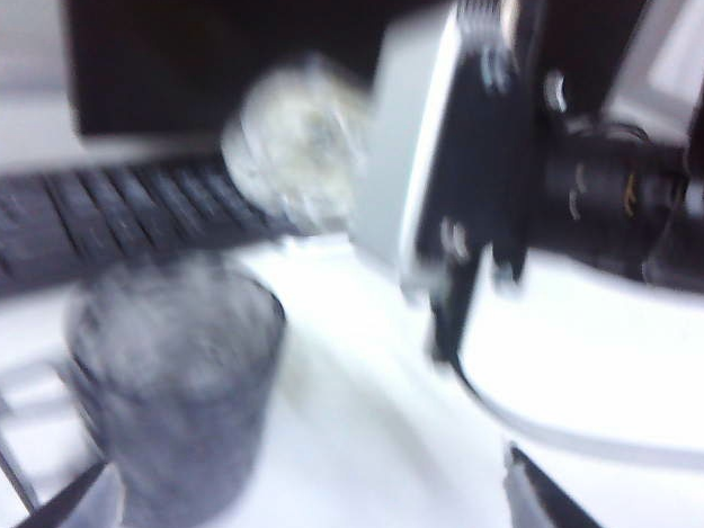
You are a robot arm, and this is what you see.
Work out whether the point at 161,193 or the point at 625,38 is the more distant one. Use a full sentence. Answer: Of the pair the point at 161,193 and the point at 625,38, the one farther out is the point at 625,38.
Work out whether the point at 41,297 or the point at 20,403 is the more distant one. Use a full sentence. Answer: Of the pair the point at 41,297 and the point at 20,403, the one farther out is the point at 41,297.
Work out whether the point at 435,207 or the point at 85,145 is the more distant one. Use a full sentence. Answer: Of the pair the point at 435,207 and the point at 85,145, the one farther out is the point at 85,145.
